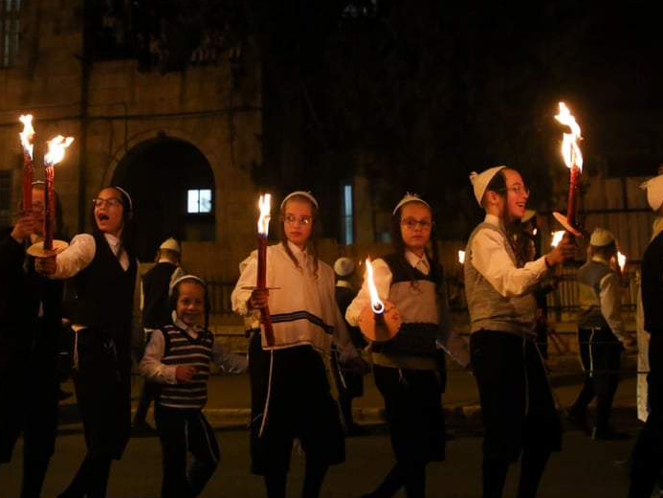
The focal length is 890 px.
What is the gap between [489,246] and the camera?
4.97 m

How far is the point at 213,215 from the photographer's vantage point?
82.4ft

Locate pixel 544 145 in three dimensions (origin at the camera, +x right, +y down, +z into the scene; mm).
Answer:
(4320, -2106, 17996)

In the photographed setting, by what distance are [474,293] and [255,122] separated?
1713 cm

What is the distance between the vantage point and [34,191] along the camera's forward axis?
5.36 meters

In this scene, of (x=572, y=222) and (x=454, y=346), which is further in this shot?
(x=454, y=346)

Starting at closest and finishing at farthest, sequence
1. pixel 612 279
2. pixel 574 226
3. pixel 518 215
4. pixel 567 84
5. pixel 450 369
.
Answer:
pixel 574 226 → pixel 518 215 → pixel 612 279 → pixel 450 369 → pixel 567 84

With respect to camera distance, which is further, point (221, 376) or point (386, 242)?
point (386, 242)

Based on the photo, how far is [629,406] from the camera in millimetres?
11428

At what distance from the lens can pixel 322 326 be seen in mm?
5303

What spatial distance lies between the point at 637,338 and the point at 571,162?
3774mm

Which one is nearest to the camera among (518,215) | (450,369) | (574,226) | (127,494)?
(574,226)

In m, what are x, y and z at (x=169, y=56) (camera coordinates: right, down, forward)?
(-4.09, -4.87, 22.11)

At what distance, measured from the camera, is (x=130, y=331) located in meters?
5.40

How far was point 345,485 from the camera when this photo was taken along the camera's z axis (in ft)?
23.4

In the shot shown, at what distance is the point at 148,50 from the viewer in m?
22.6

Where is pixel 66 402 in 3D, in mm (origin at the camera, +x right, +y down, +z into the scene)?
(-4003, 2317, 13361)

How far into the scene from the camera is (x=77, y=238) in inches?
201

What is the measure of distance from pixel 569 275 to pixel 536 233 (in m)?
11.2

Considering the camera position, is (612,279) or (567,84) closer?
(612,279)

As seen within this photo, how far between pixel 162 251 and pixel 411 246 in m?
5.49

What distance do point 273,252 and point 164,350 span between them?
1.00m

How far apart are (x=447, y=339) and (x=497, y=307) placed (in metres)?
0.54
